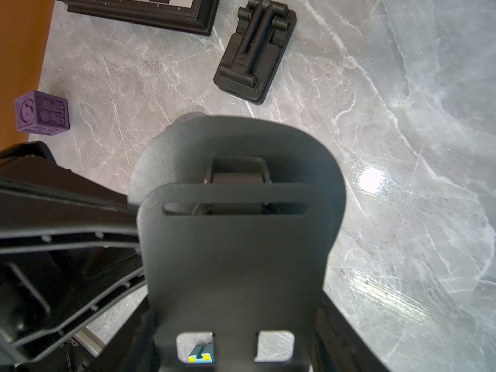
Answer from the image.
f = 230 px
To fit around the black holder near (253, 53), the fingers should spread 7.1cm.
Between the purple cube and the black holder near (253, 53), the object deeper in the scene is the purple cube.
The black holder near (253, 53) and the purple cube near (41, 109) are 37.3cm apart.
